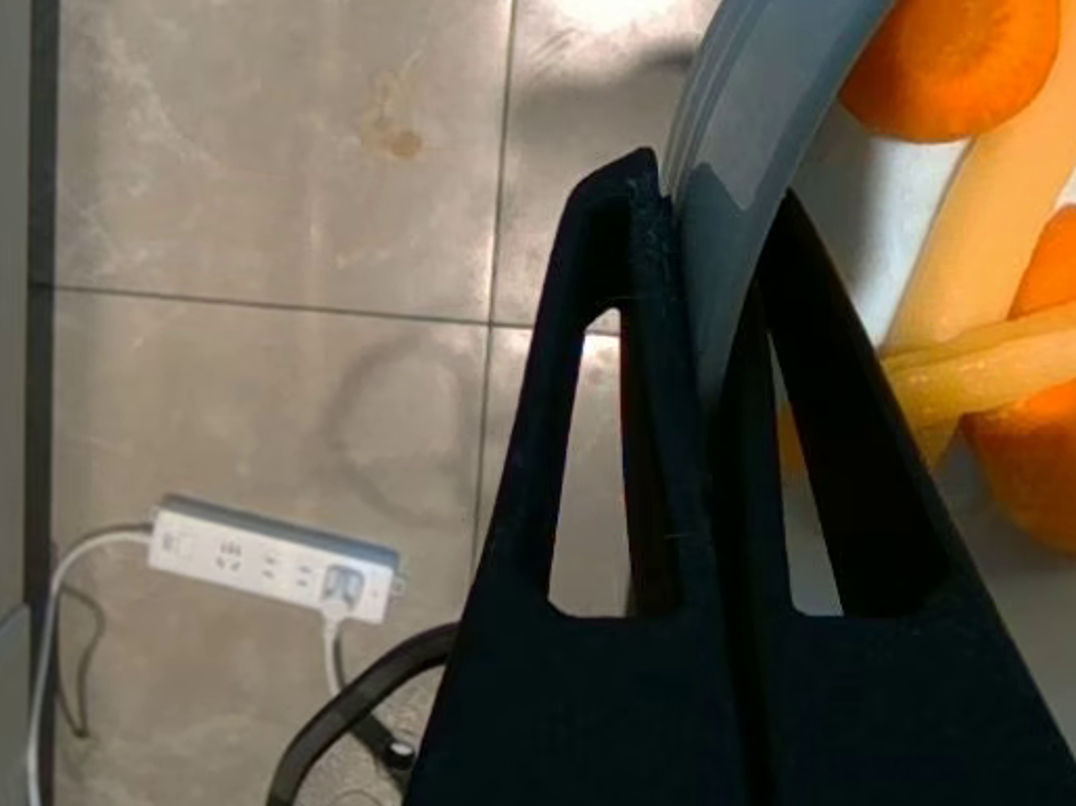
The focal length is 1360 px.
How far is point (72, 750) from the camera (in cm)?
123.5
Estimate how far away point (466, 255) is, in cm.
114.0
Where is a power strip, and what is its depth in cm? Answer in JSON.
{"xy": [222, 546], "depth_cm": 115.9}
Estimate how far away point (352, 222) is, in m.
1.137
